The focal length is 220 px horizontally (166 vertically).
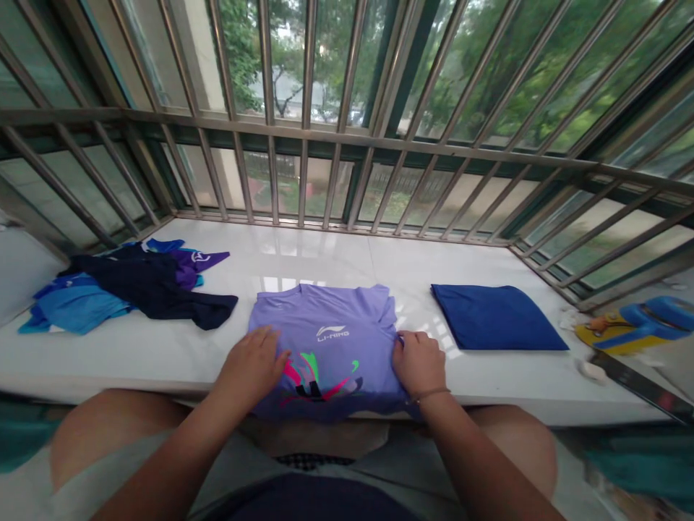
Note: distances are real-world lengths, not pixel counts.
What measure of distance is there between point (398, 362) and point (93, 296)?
66.6 cm

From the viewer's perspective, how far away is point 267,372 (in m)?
0.37

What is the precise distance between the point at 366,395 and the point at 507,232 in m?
1.02

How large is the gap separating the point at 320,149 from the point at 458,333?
0.78 meters

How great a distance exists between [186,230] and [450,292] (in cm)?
104.9

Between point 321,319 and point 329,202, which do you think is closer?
point 321,319

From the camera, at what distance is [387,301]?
635 millimetres

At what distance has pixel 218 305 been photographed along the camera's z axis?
520mm

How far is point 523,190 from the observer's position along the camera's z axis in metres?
0.82

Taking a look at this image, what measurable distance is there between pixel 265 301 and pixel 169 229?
709 mm

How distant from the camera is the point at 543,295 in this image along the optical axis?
0.84 m

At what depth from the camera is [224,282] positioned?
129.4 centimetres

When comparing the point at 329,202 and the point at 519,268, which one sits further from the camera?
the point at 519,268

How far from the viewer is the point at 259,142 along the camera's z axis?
0.67 m

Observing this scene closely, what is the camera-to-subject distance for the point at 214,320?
19.52 inches

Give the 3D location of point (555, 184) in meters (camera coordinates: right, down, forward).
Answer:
(0.720, -0.349, 0.818)

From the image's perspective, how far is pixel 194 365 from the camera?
437mm

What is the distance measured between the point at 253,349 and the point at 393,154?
768mm

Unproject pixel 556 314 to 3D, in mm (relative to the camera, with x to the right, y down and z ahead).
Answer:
(625, 211, 728)

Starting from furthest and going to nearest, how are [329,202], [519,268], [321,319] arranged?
[519,268] > [329,202] > [321,319]

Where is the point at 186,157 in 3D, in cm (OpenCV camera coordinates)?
(-137.2, -117.0, 177.7)

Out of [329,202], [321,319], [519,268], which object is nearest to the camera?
[321,319]

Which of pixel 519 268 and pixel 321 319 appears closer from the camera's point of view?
pixel 321 319
